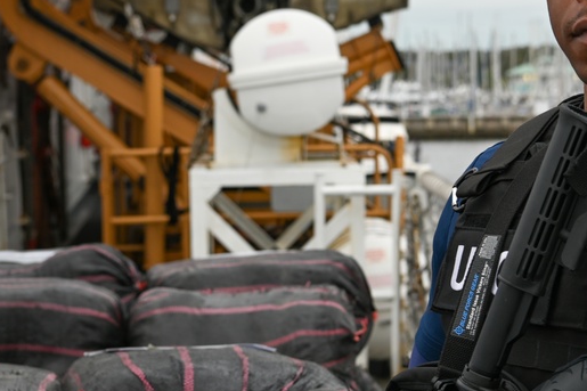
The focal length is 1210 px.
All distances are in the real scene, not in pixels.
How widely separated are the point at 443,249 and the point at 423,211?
5335 mm

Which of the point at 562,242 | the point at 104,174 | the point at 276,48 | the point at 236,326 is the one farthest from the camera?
the point at 104,174

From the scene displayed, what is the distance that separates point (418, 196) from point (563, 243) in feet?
19.8

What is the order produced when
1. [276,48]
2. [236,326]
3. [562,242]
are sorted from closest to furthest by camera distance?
1. [562,242]
2. [236,326]
3. [276,48]

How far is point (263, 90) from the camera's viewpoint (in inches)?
271

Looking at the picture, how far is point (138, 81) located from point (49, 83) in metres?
0.63

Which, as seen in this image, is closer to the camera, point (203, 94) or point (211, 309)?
point (211, 309)

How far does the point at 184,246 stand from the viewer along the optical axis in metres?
8.34

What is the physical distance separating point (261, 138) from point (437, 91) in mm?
60563

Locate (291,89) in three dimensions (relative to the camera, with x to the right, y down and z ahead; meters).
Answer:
(-0.01, -0.60, 6.87)

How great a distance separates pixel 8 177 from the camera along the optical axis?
9.61 metres

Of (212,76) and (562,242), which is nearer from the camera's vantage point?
(562,242)

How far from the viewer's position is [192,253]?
7.04 meters

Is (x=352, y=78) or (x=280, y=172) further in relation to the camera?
(x=352, y=78)

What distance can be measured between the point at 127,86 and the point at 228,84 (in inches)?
74.3

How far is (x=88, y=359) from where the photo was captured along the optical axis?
3770mm

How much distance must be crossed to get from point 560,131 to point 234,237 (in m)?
5.42

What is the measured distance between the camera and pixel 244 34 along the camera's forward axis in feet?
23.1

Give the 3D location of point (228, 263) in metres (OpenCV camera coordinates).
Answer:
(-0.27, 0.28, 5.02)

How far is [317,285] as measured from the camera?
4.89m

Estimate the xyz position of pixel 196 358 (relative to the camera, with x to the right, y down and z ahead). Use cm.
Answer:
(-29, 49, 368)

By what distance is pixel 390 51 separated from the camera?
9834 millimetres

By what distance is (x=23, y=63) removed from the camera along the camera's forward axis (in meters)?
8.66
